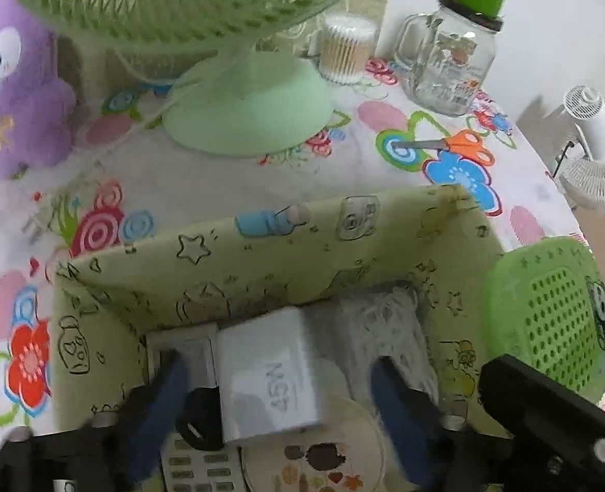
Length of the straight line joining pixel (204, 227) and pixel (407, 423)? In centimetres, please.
Approximately 9.5 cm.
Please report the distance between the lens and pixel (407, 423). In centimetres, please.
Approximately 7.6 cm.
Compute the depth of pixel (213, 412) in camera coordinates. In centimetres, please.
Approximately 13.5 cm.
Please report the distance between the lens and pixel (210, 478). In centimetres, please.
Approximately 12.4 cm.
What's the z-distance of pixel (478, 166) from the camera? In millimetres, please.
Approximately 290 mm.
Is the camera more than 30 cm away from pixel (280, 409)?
Nope.
